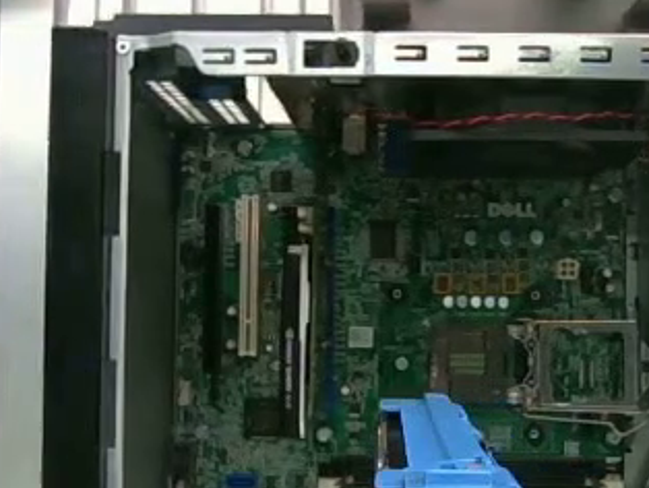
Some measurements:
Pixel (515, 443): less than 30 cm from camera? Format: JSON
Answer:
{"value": false}
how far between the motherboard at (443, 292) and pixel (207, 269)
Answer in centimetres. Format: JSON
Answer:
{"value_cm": 12.7}
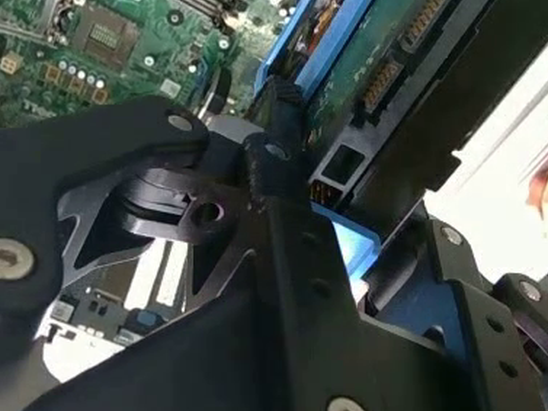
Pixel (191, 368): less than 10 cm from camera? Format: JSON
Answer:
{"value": true}
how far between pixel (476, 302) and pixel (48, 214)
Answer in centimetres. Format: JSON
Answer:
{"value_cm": 7.0}
